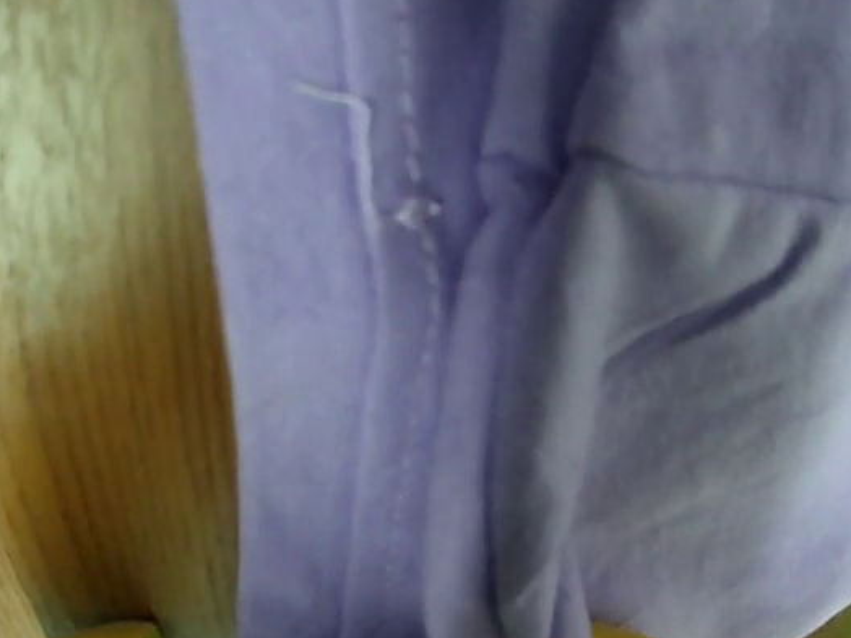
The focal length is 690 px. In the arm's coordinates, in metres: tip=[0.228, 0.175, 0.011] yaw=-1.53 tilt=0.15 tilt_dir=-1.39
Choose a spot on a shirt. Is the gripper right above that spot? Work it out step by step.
Shirt: at (645, 247)
Where the gripper would land: (387, 636)
Error right in the image ≈ 0.027 m
Error up in the image ≈ 0.057 m
Image right, in the arm's axes = (cos(yaw), sin(yaw)) = (cos(-1.53), sin(-1.53)) = (0.041, -0.999)
Image up, in the arm's axes = (-sin(yaw), cos(yaw)) = (0.999, 0.041)
Move = error right × image right + error up × image up = 0.027 × (0.041, -0.999) + 0.057 × (0.999, 0.041) = (0.058, -0.025) m
Goal = tip + move = (0.228, 0.175) + (0.058, -0.025) = (0.286, 0.150) m
Distance to move = √(0.058² + (-0.025)²) = 0.063 m
Lined up (within 0.02 m)? 0.063 ≥ 0.02, so no
